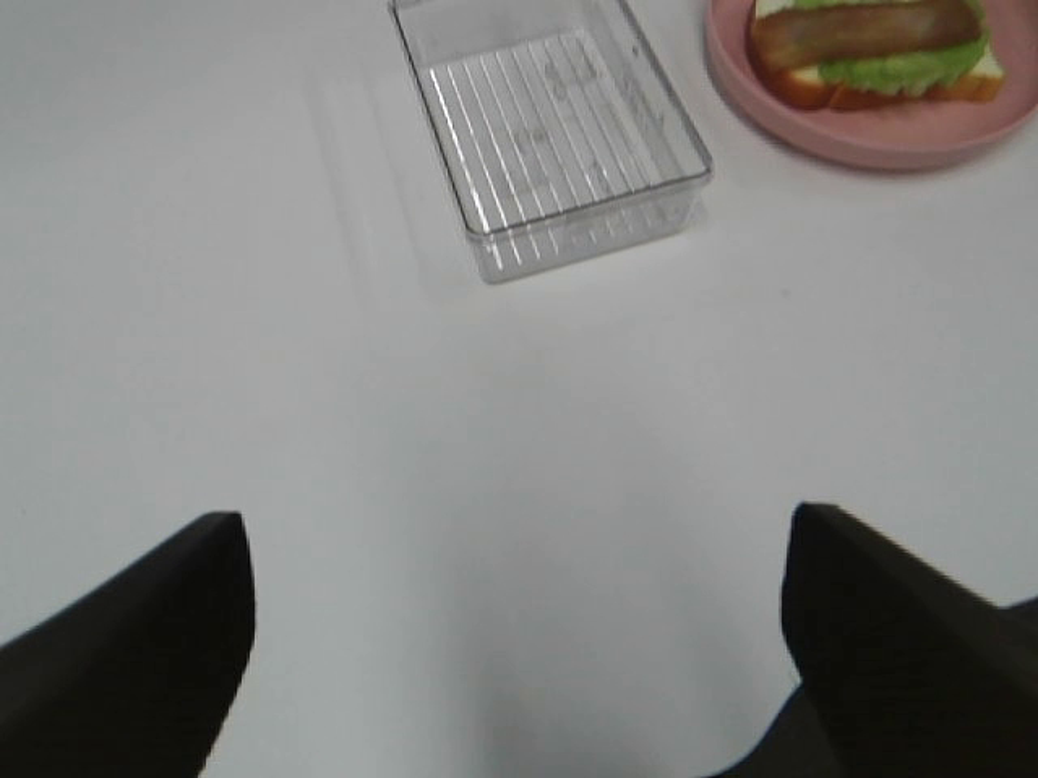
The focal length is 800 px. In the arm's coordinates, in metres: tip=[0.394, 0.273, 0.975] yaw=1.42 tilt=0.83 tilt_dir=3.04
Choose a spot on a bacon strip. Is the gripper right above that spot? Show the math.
Bacon strip: pixel (790, 39)
Spot straight below the gripper: (529, 691)
Error right in the image ≈ 0.153 m
Error up in the image ≈ 0.356 m
Image right, in the arm's axes = (cos(yaw), sin(yaw)) = (cos(1.42), sin(1.42)) = (0.150, 0.989)
Image up, in the arm's axes = (-sin(yaw), cos(yaw)) = (-0.989, 0.150)
Move = error right * image right + error up * image up = 0.153 * (0.150, 0.989) + 0.356 * (-0.989, 0.150) = (-0.329, 0.205) m
New position = tip + move = (0.394, 0.273) + (-0.329, 0.205) = (0.065, 0.478) m
Distance to move = sqrt((-0.329)^2 + 0.205^2) = 0.388 m
Lined up (within 0.02 m)? 0.388 >= 0.02, so no
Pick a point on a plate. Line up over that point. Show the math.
Plate: pixel (913, 136)
Spot straight below the gripper: (529, 691)
Error right in the image ≈ 0.222 m
Error up in the image ≈ 0.301 m
Image right, in the arm's axes = (cos(yaw), sin(yaw)) = (cos(1.42), sin(1.42)) = (0.150, 0.989)
Image up, in the arm's axes = (-sin(yaw), cos(yaw)) = (-0.989, 0.150)
Move = error right * image right + error up * image up = 0.222 * (0.150, 0.989) + 0.301 * (-0.989, 0.150) = (-0.264, 0.265) m
New position = tip + move = (0.394, 0.273) + (-0.264, 0.265) = (0.130, 0.538) m
Distance to move = sqrt((-0.264)^2 + 0.265^2) = 0.374 m
Lined up before the move (within 0.02 m)? 0.374 >= 0.02, so no
